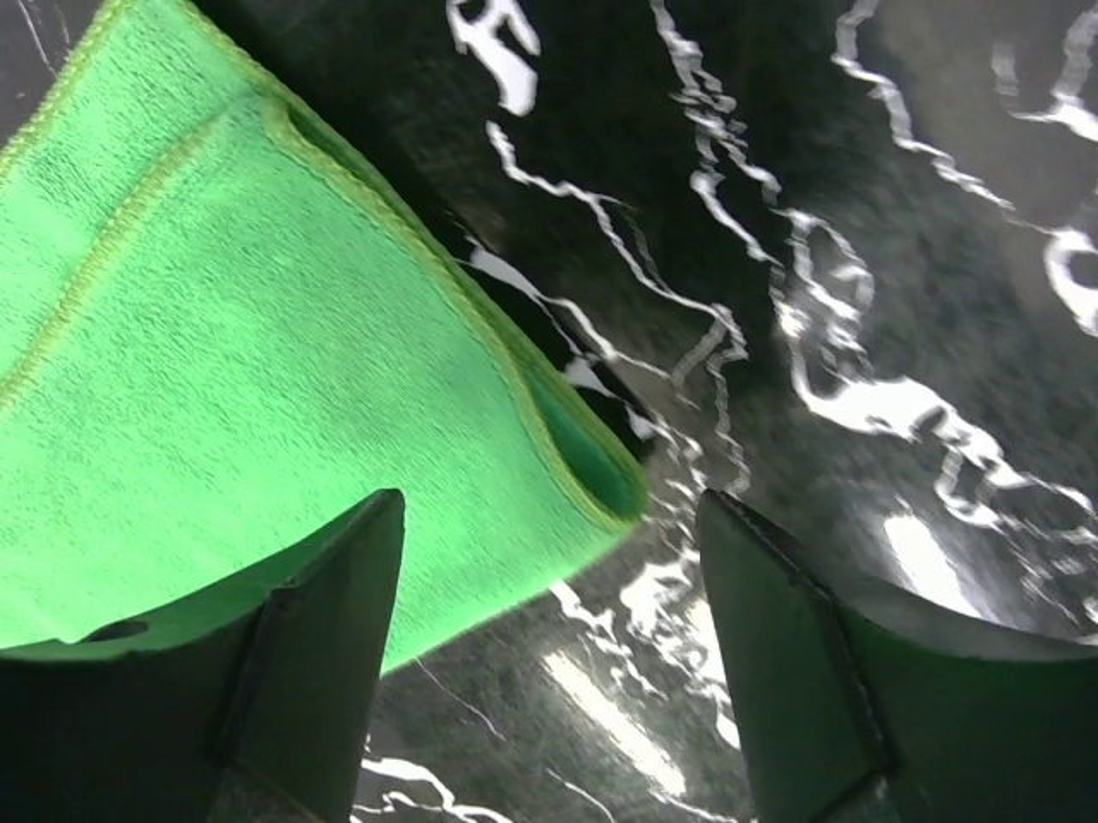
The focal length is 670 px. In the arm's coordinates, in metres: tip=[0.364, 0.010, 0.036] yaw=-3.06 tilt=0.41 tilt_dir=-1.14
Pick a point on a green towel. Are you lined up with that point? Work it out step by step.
Green towel: pixel (246, 347)
Where the gripper would land: (555, 478)
Error right in the image ≈ -0.080 m
Error up in the image ≈ 0.026 m
Image right, in the arm's axes = (cos(yaw), sin(yaw)) = (cos(-3.06), sin(-3.06)) = (-0.997, -0.082)
Image up, in the arm's axes = (-sin(yaw), cos(yaw)) = (0.082, -0.997)
Move = error right · image right + error up · image up = -0.080 · (-0.997, -0.082) + 0.026 · (0.082, -0.997) = (0.082, -0.019) m
Target = tip + move = (0.364, 0.010) + (0.082, -0.019) = (0.446, -0.009) m
Length of the move = √(0.082² + (-0.019)²) = 0.084 m
Lined up (within 0.02 m)? 0.084 ≥ 0.02, so no
